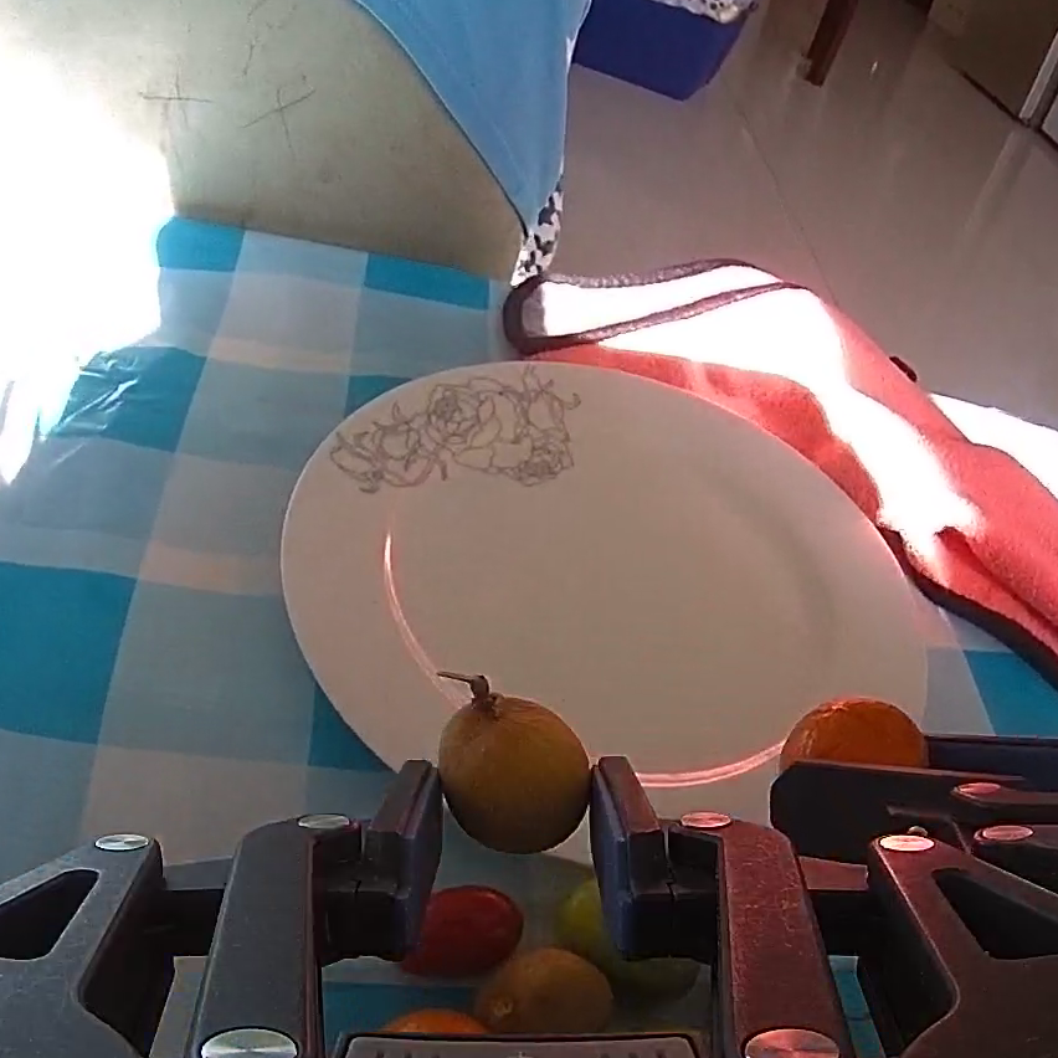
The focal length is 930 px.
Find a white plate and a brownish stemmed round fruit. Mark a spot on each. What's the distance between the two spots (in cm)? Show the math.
White plate: at (600, 544), depth ~ 30.7 cm
Brownish stemmed round fruit: at (510, 763), depth ~ 14.8 cm
Difference across the image ~ 4.7 cm
Depth difference = 30.7 - 14.8 = 15.9 cm
Total distance = sqrt(difference across the image**2 + depth difference**2) = sqrt(4.7**2 + 15.9**2) = 16.6 cm
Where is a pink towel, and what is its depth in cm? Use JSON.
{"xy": [724, 330], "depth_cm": 38.1}
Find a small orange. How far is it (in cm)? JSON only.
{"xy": [848, 729], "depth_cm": 18.3}
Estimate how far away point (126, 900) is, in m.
0.081
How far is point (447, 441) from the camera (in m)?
0.318
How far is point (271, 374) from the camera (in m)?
0.344
